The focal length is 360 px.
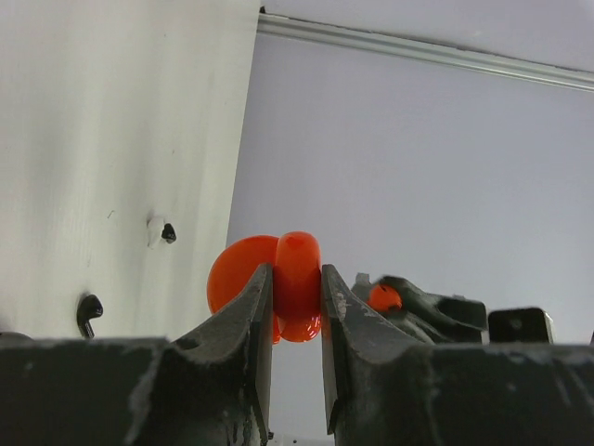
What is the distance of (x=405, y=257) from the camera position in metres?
0.841

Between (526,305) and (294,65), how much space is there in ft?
2.549

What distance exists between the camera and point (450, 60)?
2.562 ft

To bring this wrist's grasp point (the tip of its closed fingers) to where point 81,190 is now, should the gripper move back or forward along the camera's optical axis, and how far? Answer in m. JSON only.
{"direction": "forward", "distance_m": 0.065}

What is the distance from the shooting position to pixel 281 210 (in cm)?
82.5

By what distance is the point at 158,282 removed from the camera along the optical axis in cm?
38.0

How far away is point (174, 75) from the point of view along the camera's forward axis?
33.4cm

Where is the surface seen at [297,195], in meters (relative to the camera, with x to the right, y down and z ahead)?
(-0.012, -0.060, 0.822)

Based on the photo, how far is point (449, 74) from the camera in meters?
0.796

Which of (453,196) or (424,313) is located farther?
(453,196)

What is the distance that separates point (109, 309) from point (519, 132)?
0.876 m

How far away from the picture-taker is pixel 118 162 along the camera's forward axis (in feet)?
0.829

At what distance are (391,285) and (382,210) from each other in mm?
652

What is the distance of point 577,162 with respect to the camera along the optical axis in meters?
0.820

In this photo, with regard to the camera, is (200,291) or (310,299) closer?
(310,299)

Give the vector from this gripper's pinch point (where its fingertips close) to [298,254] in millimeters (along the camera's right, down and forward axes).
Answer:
(1, -7, -8)

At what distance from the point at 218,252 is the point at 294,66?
434 millimetres

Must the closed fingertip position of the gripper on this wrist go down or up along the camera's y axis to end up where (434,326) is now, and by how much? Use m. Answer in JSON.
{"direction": "down", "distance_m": 0.048}

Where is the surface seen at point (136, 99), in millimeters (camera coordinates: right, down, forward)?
(-123, -90, 265)

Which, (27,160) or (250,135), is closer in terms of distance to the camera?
(27,160)

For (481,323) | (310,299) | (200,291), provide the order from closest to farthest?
1. (310,299)
2. (481,323)
3. (200,291)

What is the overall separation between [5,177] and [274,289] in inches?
5.05

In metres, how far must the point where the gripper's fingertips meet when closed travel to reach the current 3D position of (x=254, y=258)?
0.023

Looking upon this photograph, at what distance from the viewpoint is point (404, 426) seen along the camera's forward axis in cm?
4.5

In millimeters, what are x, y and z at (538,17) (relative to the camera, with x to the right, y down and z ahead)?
(412, -358, 626)

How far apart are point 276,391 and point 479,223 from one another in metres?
0.616

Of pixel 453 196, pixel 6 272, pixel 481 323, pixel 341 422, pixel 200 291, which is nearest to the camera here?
pixel 341 422
